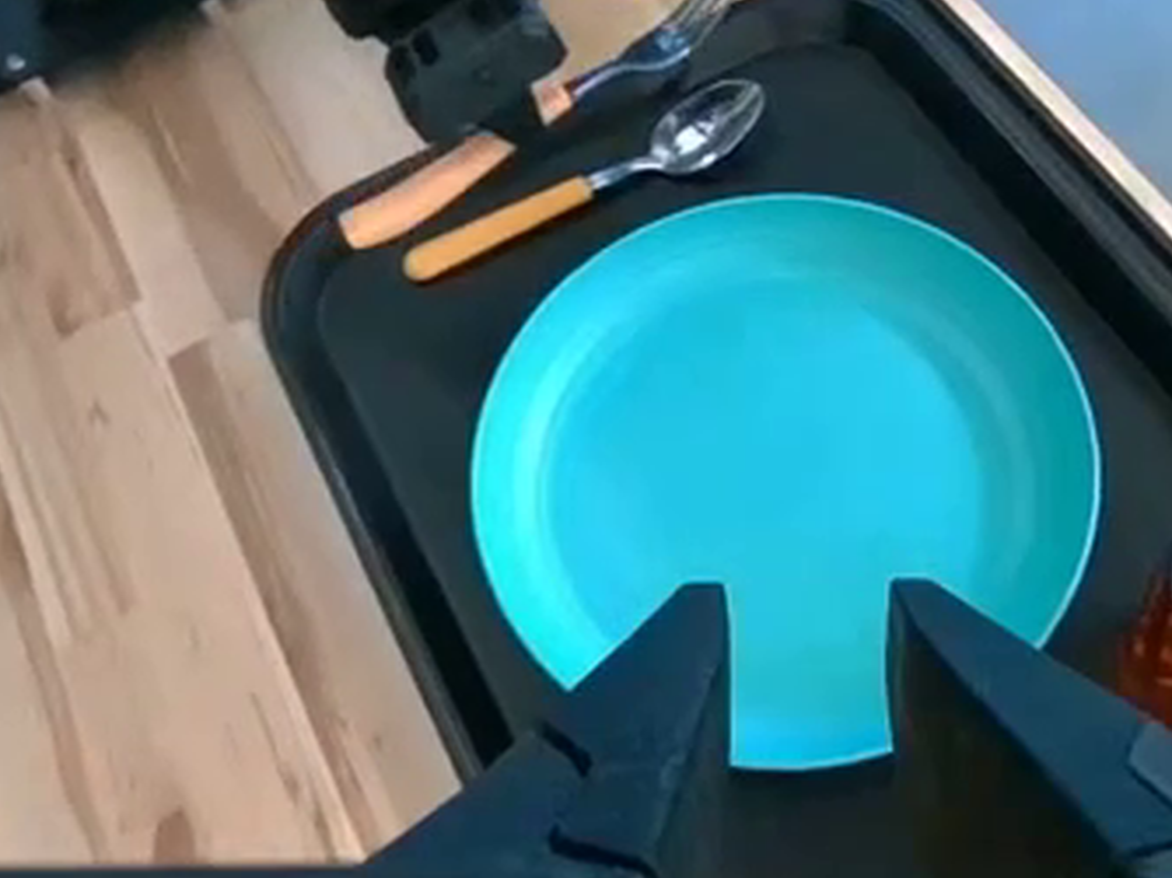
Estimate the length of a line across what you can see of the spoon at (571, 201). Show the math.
Actual span: about 19.0 cm
Edges: (430, 279), (761, 97)
Span in the image = sqrt((761 - 430)^2 + (279 - 97)^2) = 378 px
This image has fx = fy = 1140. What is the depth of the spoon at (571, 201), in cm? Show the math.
Depth = focal length * actual span / span in the image = 1140 * 19.0 / 378 = 57.3 cm
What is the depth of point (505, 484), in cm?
48.1
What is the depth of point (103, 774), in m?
0.465
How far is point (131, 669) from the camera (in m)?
0.484
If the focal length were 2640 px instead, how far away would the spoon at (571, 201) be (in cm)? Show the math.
Depth = focal length * actual span / span in the image = 2640 * 19.0 / 378 = 132.7 cm
